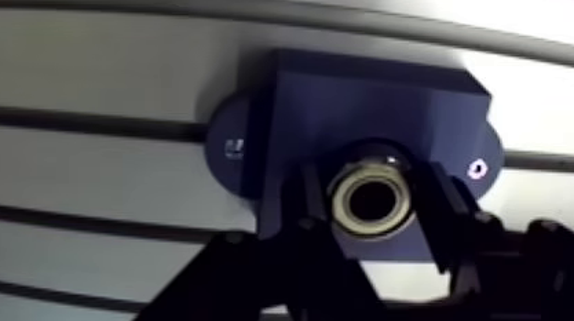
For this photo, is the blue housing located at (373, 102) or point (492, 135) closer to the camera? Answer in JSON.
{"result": "blue housing located at (373, 102)"}
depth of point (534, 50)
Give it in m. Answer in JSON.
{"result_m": 0.19}
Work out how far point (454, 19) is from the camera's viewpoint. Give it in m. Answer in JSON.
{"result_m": 0.18}
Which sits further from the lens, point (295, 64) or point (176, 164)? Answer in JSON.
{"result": "point (176, 164)"}
